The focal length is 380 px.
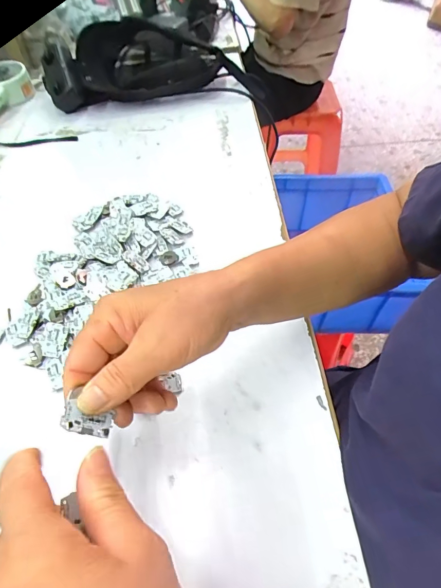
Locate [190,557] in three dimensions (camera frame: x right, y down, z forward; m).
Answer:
(-0.020, 0.171, 0.248)

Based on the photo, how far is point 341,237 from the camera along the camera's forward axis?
0.977ft

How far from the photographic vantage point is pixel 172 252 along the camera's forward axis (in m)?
0.406

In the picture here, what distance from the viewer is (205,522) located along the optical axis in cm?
26.0

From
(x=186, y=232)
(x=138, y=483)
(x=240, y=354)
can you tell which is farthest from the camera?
(x=186, y=232)

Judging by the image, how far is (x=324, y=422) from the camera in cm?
30.1

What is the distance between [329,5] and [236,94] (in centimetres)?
70.9

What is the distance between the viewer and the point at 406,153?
1.879 m

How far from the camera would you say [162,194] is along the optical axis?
24.14 inches

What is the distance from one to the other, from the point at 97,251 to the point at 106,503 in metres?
0.288

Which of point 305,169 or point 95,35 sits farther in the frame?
point 305,169

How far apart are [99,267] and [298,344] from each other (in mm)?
214

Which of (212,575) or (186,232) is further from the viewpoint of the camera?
(186,232)

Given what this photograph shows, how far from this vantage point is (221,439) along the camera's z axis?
297 millimetres

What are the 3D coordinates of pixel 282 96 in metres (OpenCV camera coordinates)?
(0.181, -0.571, 1.106)

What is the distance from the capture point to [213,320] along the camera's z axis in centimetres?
22.7

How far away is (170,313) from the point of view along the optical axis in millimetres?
218

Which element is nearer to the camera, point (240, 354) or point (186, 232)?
point (240, 354)

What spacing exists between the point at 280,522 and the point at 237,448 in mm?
56

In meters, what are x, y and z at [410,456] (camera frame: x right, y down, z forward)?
(0.101, 0.086, 0.203)

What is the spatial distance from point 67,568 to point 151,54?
0.813 meters

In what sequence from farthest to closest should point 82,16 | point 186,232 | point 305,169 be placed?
1. point 305,169
2. point 82,16
3. point 186,232

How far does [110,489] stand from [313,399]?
18.7cm
